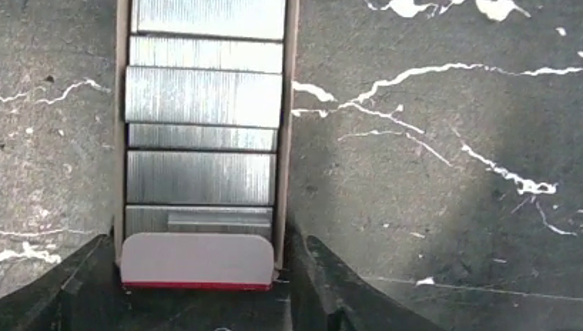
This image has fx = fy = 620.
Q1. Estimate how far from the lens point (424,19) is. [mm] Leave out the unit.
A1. 152

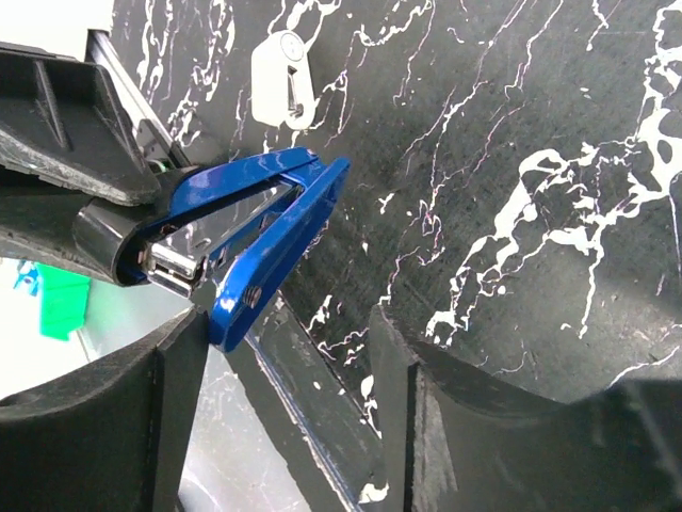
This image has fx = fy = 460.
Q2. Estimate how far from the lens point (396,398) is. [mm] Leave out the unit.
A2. 103

